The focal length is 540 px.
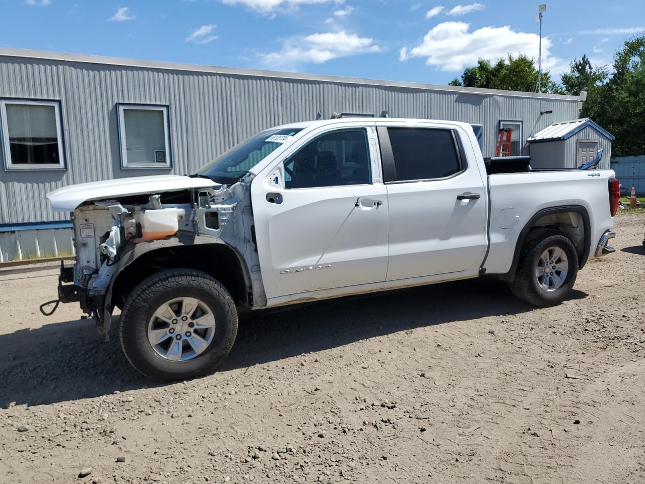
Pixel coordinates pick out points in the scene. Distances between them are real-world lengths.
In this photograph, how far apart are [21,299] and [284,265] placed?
166 inches

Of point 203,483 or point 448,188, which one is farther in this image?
point 448,188

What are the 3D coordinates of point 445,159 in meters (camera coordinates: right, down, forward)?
(1.19, -0.80, 5.28)

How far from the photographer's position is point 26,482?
2912mm

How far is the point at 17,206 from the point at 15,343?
5942 millimetres

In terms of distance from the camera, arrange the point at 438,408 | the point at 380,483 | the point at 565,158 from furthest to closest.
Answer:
the point at 565,158, the point at 438,408, the point at 380,483

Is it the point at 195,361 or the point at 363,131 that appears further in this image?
the point at 363,131

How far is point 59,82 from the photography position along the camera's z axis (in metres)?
10.1

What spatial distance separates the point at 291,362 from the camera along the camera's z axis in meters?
4.53

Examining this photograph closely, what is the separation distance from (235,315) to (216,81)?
8406mm

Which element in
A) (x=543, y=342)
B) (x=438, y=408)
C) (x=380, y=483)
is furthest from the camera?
(x=543, y=342)

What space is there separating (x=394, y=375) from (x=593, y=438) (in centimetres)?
145

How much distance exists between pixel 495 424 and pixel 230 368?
2.11m

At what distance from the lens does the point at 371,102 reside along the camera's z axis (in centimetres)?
1341

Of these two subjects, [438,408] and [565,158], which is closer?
[438,408]

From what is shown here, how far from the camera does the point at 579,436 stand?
3.25 metres

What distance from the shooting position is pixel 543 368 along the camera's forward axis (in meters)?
4.27

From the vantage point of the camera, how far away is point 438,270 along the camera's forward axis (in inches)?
205

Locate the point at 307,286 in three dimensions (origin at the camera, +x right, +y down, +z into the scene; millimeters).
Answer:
(-129, 375, 4574)

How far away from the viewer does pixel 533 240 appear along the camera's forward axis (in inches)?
224

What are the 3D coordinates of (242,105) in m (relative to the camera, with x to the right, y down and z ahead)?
(-1.74, -2.96, 11.81)

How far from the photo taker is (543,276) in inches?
229

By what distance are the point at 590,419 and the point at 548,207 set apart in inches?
108
